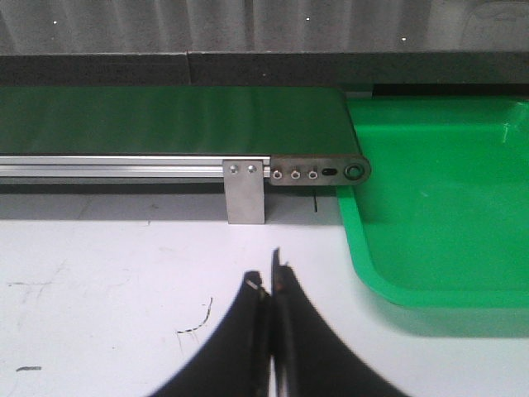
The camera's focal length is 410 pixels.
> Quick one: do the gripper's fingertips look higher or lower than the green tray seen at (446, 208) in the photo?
Lower.
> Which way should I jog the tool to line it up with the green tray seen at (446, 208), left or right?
Right.
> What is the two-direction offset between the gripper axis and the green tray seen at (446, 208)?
Right 16.6 centimeters, down 7.8 centimeters.
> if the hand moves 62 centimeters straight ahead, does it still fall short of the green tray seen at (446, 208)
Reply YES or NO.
NO
